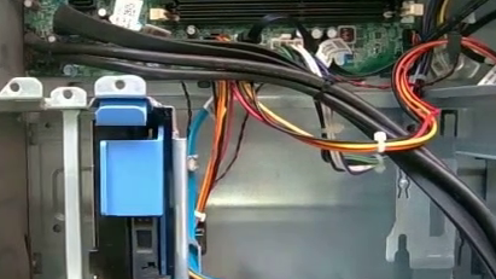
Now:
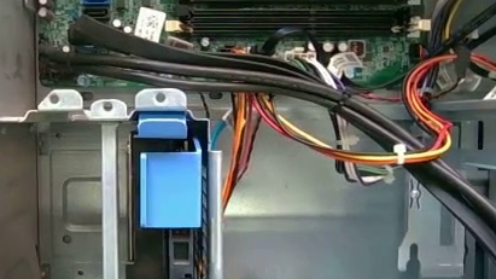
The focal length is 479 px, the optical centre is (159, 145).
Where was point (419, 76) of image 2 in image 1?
[410, 62]
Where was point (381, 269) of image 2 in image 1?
[375, 260]
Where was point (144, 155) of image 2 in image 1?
[104, 143]
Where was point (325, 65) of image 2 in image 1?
[313, 52]
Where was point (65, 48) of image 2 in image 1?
[51, 38]
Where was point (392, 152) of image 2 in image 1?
[373, 140]
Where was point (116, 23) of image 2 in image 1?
[101, 12]
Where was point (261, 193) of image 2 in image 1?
[253, 183]
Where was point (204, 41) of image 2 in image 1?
[190, 29]
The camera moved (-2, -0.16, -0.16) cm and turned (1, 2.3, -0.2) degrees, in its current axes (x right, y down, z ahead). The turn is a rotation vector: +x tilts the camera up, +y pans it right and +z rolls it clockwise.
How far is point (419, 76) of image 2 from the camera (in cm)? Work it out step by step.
In image 1: (410, 62)
Lens distortion: small
Without the rotation = (410, 62) rotated by (-1, -2.3, 0.2) degrees = (386, 73)
Disparity in x = 386 - 419 = -33 px
Pixels from centre = 386 - 159 = 227 px
Depth = (focal length * move right - pixels from centre * move ahead) / disparity = (479 * (-2) - 227 * (-0.16)) / (-33) = (-958 - (-36.32)) / (-33) = -921.68 / (-33) = 27.9 cm
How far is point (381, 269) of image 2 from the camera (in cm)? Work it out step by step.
In image 1: (375, 260)
Lens distortion: small
Without the rotation = (375, 260) rotated by (-1, -2.3, 0.2) degrees = (353, 268)
Disparity in x = 353 - 381 = -28 px
Pixels from centre = 353 - 159 = 194 px
Depth = (focal length * move right - pixels from centre * move ahead) / disparity = (479 * (-2) - 194 * (-0.16)) / (-28) = (-958 - (-31.04)) / (-28) = -926.96 / (-28) = 33.1 cm
